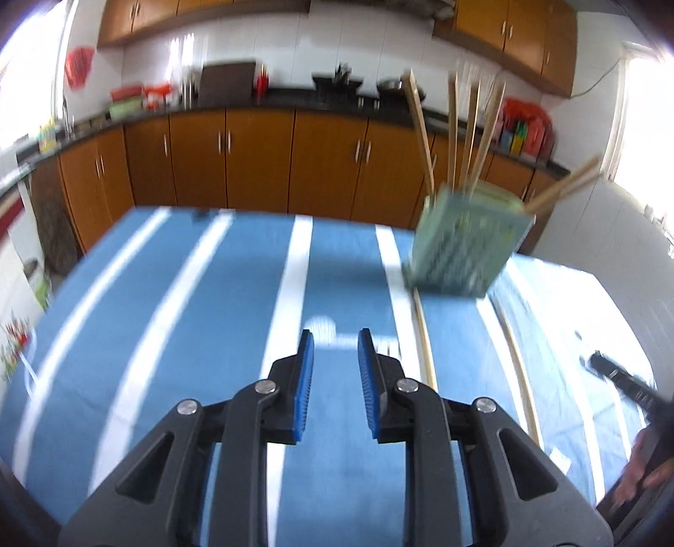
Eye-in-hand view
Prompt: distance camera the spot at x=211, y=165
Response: It's roughly 1236 mm from the lens.

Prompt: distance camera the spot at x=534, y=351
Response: It's roughly 257 mm from the lens.

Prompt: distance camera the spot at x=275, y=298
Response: It's roughly 273 mm from the lens.

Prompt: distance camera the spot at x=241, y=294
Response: It's roughly 269 mm from the lens.

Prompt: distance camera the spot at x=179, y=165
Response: It's roughly 1212 mm from the lens.

